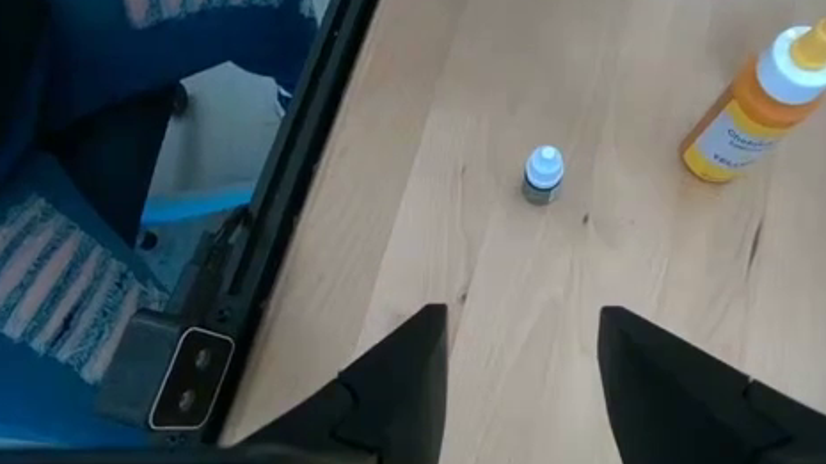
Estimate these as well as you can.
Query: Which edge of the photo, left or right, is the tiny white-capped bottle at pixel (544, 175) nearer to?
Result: Right.
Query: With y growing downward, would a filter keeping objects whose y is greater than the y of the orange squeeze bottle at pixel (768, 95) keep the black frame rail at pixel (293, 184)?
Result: Yes.
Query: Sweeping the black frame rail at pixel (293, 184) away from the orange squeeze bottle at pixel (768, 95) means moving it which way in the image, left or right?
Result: Left.
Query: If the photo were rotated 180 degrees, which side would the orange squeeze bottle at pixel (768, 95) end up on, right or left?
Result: Left.
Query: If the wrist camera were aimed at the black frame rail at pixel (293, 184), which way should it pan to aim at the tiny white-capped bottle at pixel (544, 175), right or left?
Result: Right.
